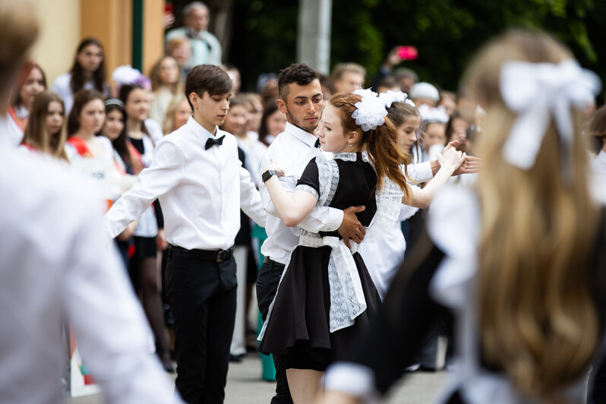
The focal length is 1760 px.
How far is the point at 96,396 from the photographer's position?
12.9 m

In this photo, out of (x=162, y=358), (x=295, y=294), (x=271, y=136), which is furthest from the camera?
(x=271, y=136)

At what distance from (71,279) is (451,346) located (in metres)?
1.25

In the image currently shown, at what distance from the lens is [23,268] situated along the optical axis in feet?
11.6

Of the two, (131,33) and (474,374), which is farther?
(131,33)

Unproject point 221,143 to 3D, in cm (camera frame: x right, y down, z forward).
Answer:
(-50, -36, 1080)

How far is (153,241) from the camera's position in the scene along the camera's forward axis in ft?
47.3

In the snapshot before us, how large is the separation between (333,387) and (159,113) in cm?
1345

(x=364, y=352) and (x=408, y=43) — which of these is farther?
(x=408, y=43)

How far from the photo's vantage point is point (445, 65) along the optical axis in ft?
133

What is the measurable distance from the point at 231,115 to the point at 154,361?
12598 mm

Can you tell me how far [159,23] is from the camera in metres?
23.8

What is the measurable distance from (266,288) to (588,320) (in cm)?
637

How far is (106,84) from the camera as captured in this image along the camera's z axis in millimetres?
17500

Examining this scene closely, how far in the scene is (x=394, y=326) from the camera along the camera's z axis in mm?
4340

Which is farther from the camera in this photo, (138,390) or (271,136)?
(271,136)

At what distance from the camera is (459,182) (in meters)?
14.8

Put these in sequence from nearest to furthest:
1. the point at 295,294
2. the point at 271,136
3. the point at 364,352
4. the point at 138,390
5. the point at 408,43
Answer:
the point at 138,390 → the point at 364,352 → the point at 295,294 → the point at 271,136 → the point at 408,43

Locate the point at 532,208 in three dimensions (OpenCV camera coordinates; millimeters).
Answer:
(511, 14, 3910)

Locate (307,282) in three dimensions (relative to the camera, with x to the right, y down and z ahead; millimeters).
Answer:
(22, 418, 9164)

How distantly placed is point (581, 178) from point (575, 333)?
37cm

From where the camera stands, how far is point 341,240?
921 centimetres

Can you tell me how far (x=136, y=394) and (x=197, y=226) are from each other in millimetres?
6815
